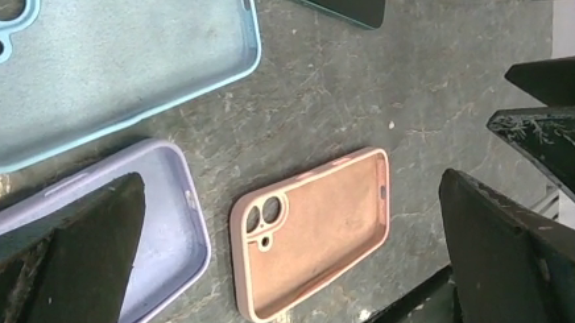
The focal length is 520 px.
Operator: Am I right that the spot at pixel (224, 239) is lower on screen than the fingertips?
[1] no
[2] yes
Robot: [2] yes
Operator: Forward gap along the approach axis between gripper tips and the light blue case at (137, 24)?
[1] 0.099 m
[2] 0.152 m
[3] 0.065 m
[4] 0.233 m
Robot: [1] 0.099 m
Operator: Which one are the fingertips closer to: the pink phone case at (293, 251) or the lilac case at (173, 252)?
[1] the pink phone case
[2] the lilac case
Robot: [2] the lilac case
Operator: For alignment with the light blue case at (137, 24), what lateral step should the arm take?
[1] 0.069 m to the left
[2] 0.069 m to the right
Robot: [1] 0.069 m to the left
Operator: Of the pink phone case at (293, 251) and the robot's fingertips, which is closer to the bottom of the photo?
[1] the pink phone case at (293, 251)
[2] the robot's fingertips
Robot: [1] the pink phone case at (293, 251)
